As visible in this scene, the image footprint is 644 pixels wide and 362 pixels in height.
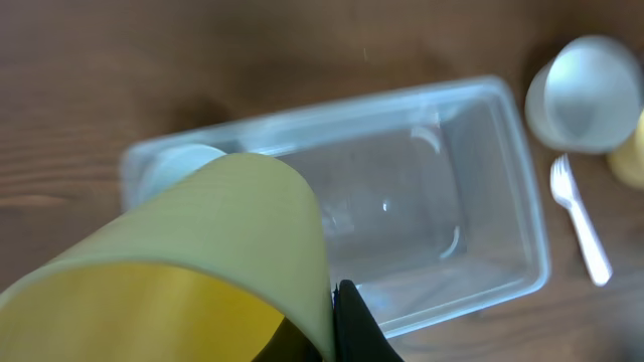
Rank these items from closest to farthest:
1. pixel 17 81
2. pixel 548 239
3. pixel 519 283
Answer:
1. pixel 519 283
2. pixel 17 81
3. pixel 548 239

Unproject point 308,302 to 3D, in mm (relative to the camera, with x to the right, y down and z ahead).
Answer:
(-3, 26, 72)

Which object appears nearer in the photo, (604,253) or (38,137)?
(38,137)

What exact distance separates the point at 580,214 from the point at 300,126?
0.35 m

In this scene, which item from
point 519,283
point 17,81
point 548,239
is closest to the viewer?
point 519,283

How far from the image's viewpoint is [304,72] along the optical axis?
0.35m

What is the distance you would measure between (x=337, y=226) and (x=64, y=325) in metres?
0.28

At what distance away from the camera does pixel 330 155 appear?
1.137 feet

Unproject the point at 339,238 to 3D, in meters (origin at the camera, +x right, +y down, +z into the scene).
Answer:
(0.016, 0.059, 0.346)

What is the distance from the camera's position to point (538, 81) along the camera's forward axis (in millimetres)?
359

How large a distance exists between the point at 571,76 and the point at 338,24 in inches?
11.43

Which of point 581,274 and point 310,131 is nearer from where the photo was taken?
point 310,131

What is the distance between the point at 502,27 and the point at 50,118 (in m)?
0.49

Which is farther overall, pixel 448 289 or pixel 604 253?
pixel 604 253

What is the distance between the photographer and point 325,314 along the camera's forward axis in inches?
2.99

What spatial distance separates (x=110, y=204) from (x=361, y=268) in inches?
10.22

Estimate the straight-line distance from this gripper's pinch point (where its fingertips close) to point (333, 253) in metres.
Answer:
0.25

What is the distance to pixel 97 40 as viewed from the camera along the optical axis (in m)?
0.32

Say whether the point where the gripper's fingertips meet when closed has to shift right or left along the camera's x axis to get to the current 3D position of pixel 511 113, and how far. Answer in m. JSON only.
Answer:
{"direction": "right", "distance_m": 0.158}

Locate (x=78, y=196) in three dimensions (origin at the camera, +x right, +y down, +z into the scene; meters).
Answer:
(-0.235, 0.013, 0.311)

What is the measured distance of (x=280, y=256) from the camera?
7.8 centimetres

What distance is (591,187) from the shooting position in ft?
1.30

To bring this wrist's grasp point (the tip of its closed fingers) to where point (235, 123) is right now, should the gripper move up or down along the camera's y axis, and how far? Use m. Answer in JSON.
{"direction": "up", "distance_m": 0.095}

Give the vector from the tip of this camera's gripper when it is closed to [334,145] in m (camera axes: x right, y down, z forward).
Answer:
(0.012, -0.073, 0.252)

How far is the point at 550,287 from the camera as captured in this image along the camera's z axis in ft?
1.26

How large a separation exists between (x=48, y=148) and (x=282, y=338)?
0.36m

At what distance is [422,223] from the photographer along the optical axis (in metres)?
0.36
